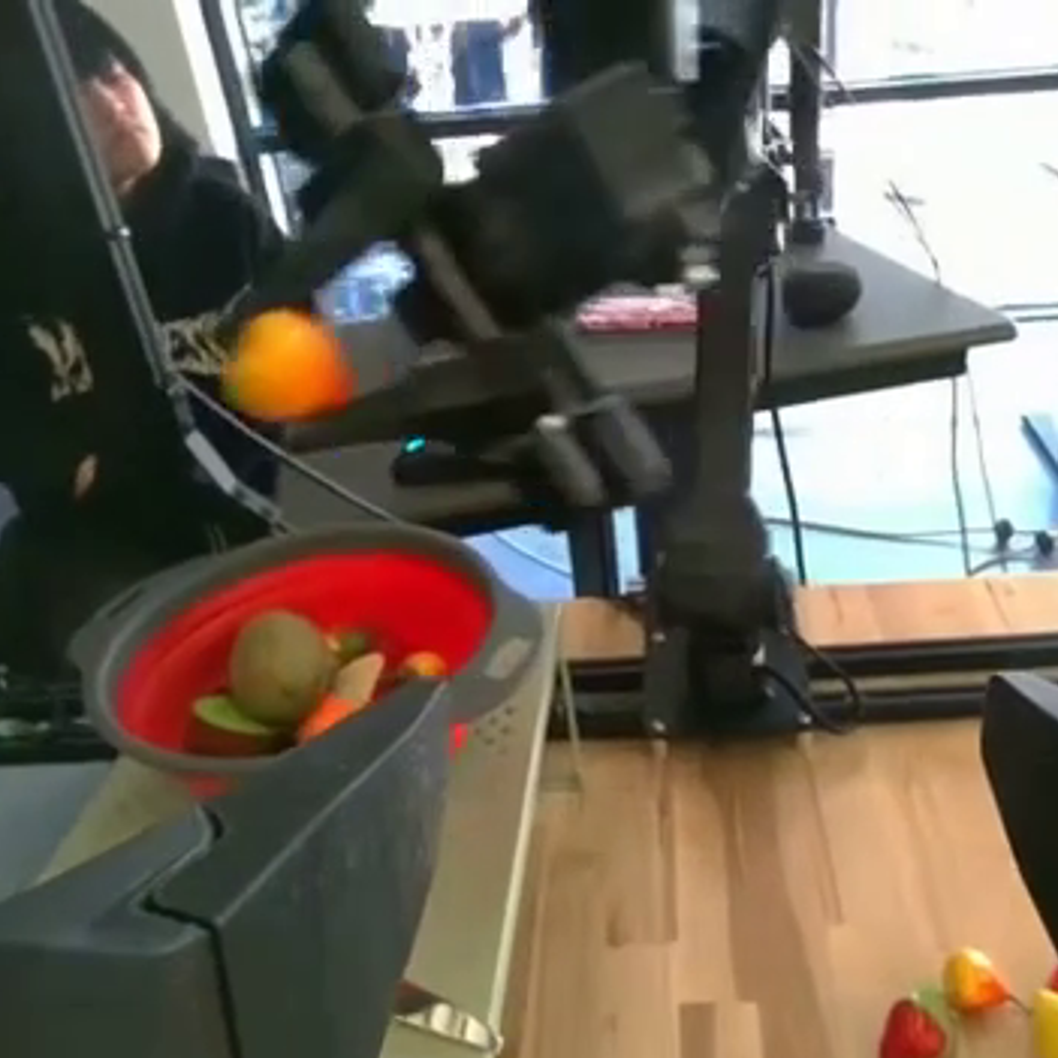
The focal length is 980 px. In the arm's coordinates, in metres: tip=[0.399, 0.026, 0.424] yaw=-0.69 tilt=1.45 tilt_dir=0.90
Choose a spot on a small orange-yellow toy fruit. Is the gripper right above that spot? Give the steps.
Small orange-yellow toy fruit: pixel (284, 375)
Where the gripper would land: below the picture
Offset right in the picture ~ -0.109 m
Offset up in the picture ~ 0.163 m
Picture right, in the arm's axes = (cos(yaw), sin(yaw)) = (cos(-0.69), sin(-0.69)) = (0.771, -0.637)
Picture up, in the arm's axes = (-sin(yaw), cos(yaw)) = (0.637, 0.771)
Move = offset right * picture right + offset up * picture up = -0.109 * (0.771, -0.637) + 0.163 * (0.637, 0.771) = (0.020, 0.195) m
Target = tip + move = (0.399, 0.026) + (0.020, 0.195) = (0.419, 0.221) m
Distance to move = sqrt(0.020**2 + 0.195**2) = 0.196 m
Lined up (within 0.02 m)? 0.196 >= 0.02, so no
